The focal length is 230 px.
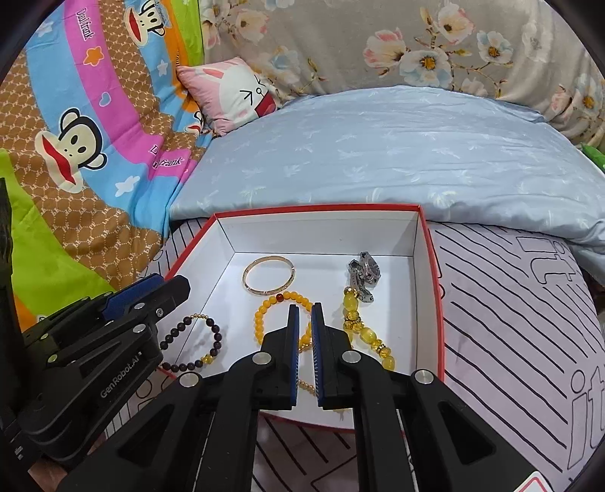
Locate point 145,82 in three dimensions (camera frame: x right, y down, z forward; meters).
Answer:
(-0.469, -0.509, 0.429)

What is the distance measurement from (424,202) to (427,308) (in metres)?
0.148

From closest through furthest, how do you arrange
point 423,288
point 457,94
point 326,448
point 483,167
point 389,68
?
point 326,448 < point 423,288 < point 483,167 < point 457,94 < point 389,68

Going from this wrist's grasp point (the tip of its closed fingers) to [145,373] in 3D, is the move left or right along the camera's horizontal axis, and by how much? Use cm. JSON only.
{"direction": "left", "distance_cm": 6.7}

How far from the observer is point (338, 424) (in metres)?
0.135

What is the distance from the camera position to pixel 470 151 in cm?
31.7

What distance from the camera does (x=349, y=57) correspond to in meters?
0.679

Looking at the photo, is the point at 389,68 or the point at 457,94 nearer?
the point at 457,94

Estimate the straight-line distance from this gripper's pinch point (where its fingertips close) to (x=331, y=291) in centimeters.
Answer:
10.1

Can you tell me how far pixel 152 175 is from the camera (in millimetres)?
446

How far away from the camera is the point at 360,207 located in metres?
0.213

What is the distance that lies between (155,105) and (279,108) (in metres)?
0.592

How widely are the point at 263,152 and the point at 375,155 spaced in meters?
0.238

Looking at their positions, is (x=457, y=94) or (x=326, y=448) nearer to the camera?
(x=326, y=448)

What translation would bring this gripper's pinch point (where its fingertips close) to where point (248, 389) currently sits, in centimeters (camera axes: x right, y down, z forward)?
(-1.8, 0.4, -6.8)

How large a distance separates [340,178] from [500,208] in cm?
22.3

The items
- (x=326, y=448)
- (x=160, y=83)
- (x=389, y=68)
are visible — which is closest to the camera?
(x=326, y=448)

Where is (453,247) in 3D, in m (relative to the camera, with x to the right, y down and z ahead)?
(0.168, -0.008, 0.225)

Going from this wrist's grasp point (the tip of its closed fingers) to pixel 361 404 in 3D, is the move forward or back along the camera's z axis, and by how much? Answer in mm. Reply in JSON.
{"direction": "back", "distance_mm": 74}

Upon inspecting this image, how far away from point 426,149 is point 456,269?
0.248 metres

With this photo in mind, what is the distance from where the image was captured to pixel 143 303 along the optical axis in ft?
0.347

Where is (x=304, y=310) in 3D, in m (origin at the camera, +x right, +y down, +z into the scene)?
(0.000, 0.052, 0.219)

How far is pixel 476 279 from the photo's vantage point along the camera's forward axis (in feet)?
0.620

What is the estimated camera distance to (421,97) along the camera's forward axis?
0.637 m

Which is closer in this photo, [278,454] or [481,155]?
[278,454]

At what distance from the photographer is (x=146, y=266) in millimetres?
361

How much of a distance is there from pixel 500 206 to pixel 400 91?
74.7 cm
